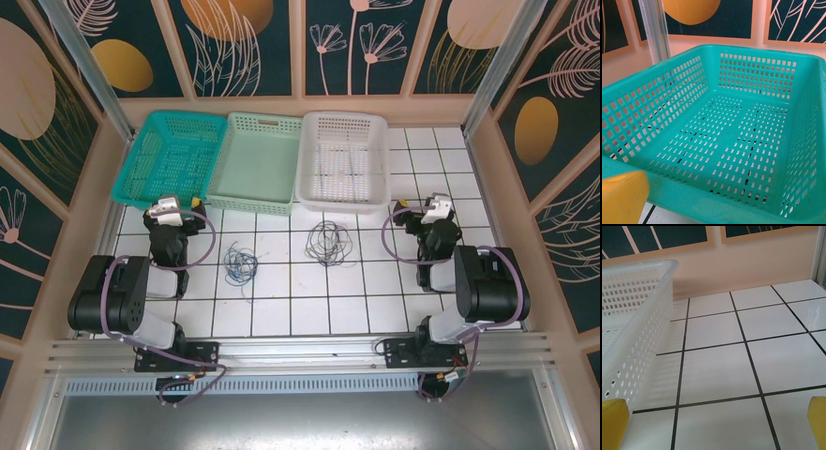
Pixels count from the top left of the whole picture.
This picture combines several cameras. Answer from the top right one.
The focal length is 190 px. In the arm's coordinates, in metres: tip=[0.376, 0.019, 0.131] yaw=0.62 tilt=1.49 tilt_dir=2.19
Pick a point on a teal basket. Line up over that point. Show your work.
Teal basket: pixel (812, 116)
Going straight down, the gripper lands at: (738, 200)
Error right in the picture ≈ 0.089 m
Error up in the picture ≈ 0.123 m
Picture right, in the arm's axes = (cos(yaw), sin(yaw)) = (cos(0.62), sin(0.62)) = (0.814, 0.581)
Picture up, in the arm's axes = (-sin(yaw), cos(yaw)) = (-0.581, 0.814)
Move = error right × picture right + error up × picture up = 0.089 × (0.814, 0.581) + 0.123 × (-0.581, 0.814) = (0.001, 0.152) m
New position = tip + move = (0.376, 0.019) + (0.001, 0.152) = (0.377, 0.171) m
Distance to move = √(0.001² + 0.152²) = 0.152 m
Lined up before moving (within 0.02 m)? 0.152 ≥ 0.02, so no
